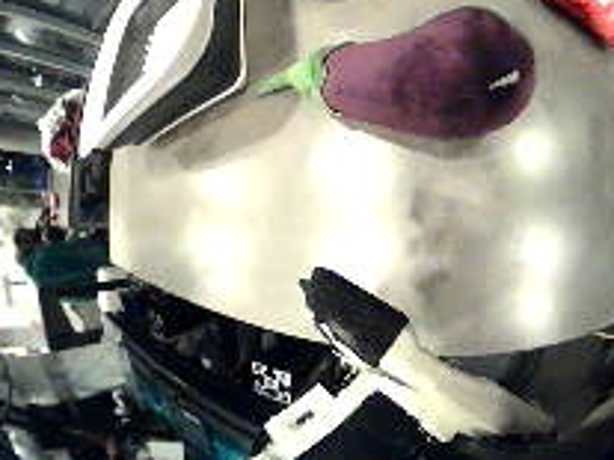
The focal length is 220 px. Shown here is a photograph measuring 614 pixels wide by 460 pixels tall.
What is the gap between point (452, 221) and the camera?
0.510ft

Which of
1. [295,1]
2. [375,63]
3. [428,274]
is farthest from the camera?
[295,1]

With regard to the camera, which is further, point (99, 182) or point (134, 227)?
point (99, 182)

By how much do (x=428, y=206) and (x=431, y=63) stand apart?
0.105m

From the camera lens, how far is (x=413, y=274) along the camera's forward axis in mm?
172

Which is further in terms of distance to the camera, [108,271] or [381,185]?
[108,271]

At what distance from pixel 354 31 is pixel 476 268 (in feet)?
0.801

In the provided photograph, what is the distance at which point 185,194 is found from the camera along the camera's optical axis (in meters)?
0.288

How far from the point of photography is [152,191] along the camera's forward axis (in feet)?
1.094

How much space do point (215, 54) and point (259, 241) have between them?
0.617 feet

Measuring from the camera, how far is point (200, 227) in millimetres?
276

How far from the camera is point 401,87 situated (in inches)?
3.97

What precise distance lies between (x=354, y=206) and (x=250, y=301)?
0.506 ft

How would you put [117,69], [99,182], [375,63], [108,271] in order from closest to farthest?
[375,63] → [117,69] → [108,271] → [99,182]

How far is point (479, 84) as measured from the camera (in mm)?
79

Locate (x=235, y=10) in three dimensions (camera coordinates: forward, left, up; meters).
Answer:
(0.182, 0.086, 0.265)

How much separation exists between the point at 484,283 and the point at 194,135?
1.217 ft

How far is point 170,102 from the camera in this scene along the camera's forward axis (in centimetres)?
18.6

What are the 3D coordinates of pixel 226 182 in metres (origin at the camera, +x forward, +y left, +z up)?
(0.250, 0.095, 0.054)

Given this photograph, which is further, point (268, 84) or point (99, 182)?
point (99, 182)

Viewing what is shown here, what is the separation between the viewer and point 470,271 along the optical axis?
152mm

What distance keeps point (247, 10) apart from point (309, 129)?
241 millimetres

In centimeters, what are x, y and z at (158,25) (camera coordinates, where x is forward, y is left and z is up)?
(28.2, 31.6, 42.1)
